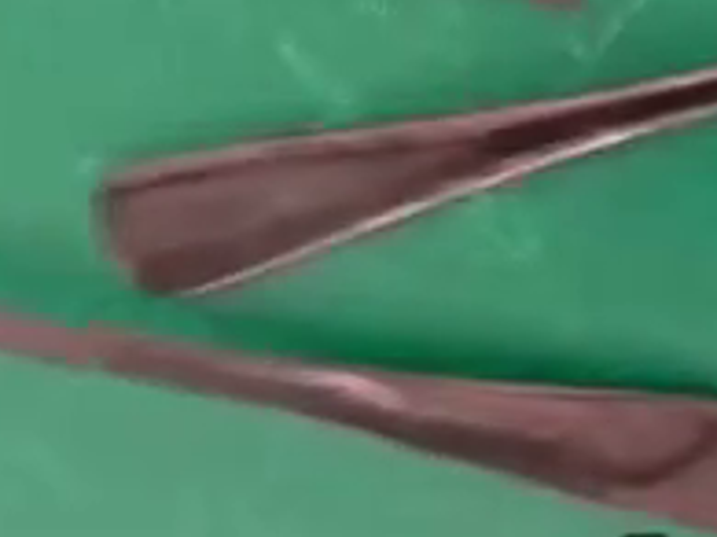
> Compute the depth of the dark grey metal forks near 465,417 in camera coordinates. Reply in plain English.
By my estimate, the dark grey metal forks near 465,417 are 0.176 metres from the camera.
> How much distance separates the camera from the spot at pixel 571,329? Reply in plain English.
The z-distance from the camera to the spot at pixel 571,329 is 0.167 metres.
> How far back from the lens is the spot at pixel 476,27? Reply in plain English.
In this image, the depth of the spot at pixel 476,27 is roughly 0.159 metres.
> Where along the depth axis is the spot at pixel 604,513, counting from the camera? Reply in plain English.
The depth at the spot at pixel 604,513 is 0.173 metres.
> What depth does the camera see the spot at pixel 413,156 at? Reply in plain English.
Seen from the camera, the spot at pixel 413,156 lies at a depth of 0.167 metres.
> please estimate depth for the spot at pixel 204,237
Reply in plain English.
The depth of the spot at pixel 204,237 is 0.180 metres.
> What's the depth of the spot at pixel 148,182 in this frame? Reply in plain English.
Seen from the camera, the spot at pixel 148,182 lies at a depth of 0.181 metres.
